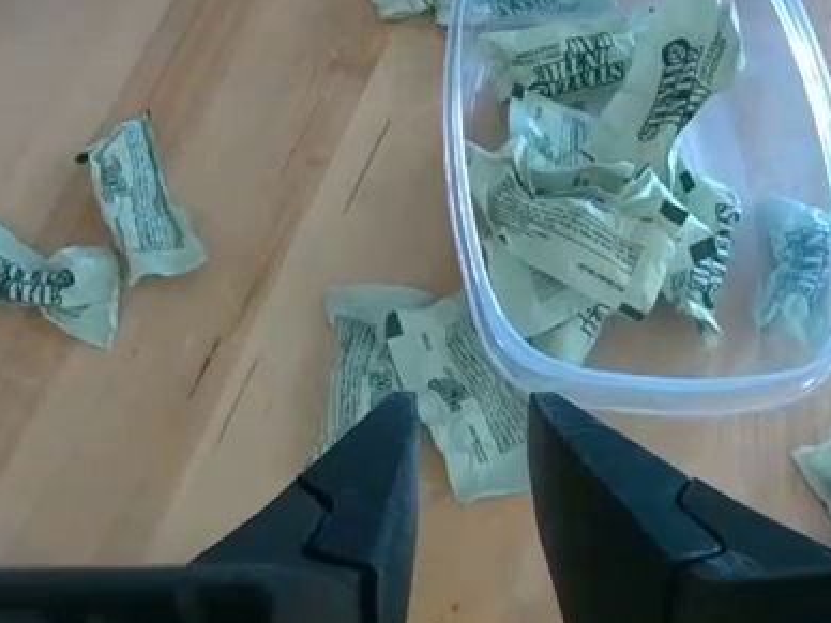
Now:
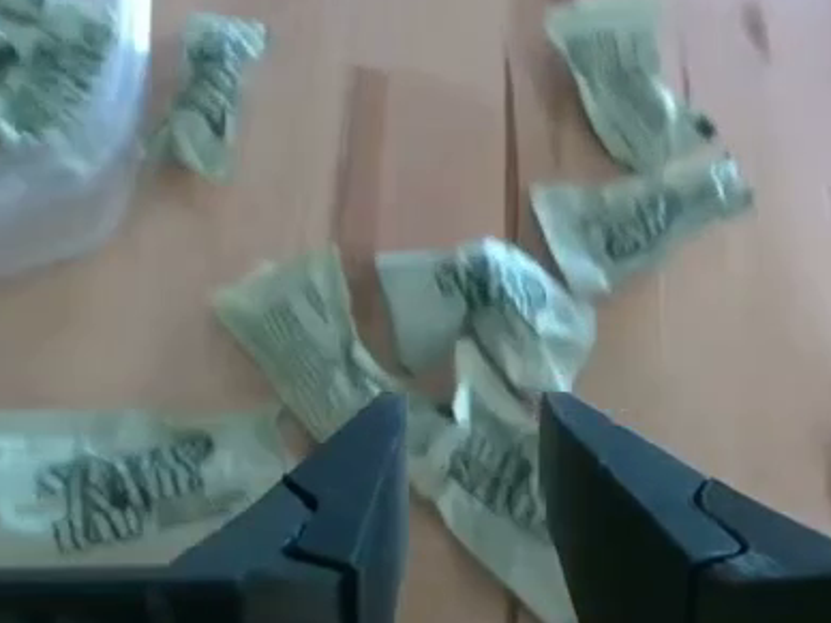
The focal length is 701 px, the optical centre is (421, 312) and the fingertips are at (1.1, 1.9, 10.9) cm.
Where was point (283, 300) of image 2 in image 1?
out of view
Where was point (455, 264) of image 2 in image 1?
out of view
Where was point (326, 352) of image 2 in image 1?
out of view
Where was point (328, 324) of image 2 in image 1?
out of view
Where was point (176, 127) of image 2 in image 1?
[785, 306]
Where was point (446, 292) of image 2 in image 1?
out of view
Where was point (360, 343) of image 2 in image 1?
out of view
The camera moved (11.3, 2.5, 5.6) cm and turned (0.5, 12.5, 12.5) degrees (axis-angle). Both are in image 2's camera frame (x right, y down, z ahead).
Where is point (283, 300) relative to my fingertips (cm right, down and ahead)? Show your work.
In image 1: out of view, so can't triangulate
Depth by eye ~ 15.3 cm
Right of the camera = (x - centre x) * depth / focal length = (283 - 421) * 15.3 / 701 = -3.0 cm
Down from the camera = (y - centre y) * depth / focal length = (300 - 312) * 15.3 / 701 = -0.3 cm
Offset = (right, down, depth) - fingertips = (-3.0, -0.3, 15.3) - (1.1, 1.9, 10.9) = (-4.1, -2.2, 4.4) cm
If I closed now, would that point be between the fingertips? no
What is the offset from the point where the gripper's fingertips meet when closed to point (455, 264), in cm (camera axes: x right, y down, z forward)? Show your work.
In image 1: out of view, so can't triangulate
Depth by eye ~ 15.8 cm
Right of the camera = (x - centre x) * depth / focal length = (455 - 421) * 15.8 / 701 = 0.8 cm
Down from the camera = (y - centre y) * depth / focal length = (264 - 312) * 15.8 / 701 = -1.1 cm
Offset = (right, down, depth) - fingertips = (0.8, -1.1, 15.8) - (1.1, 1.9, 10.9) = (-0.3, -3.0, 4.9) cm
If I closed now, would that point be between the fingertips? no
